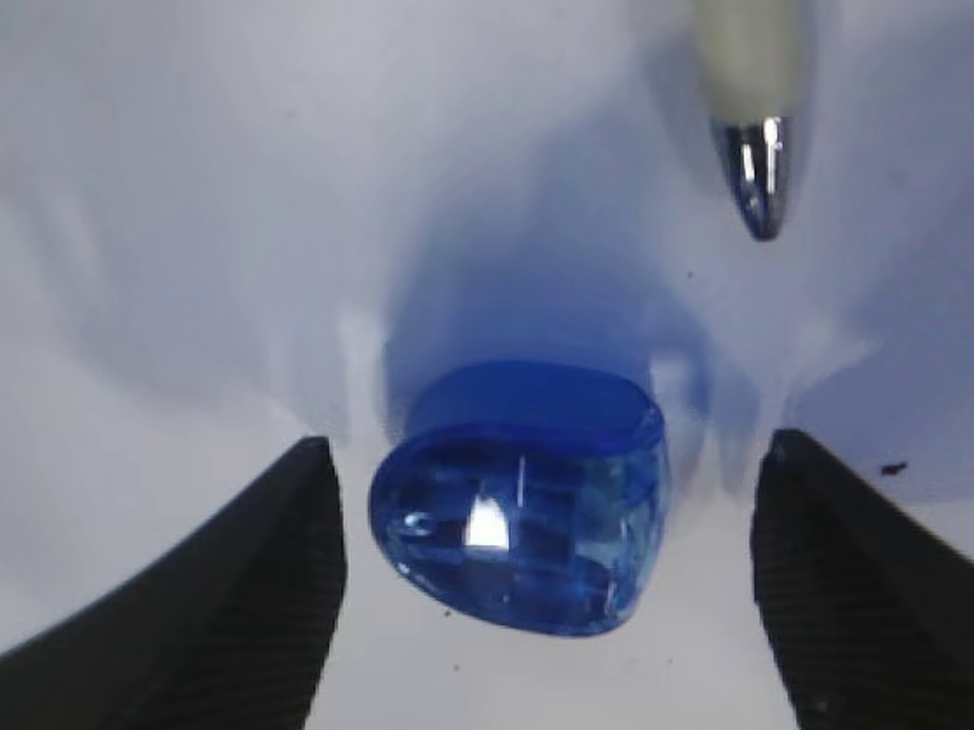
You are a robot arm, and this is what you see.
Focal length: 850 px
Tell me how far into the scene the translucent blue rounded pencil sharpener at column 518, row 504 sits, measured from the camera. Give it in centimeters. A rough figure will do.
11

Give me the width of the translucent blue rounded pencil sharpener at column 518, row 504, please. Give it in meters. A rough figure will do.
0.04

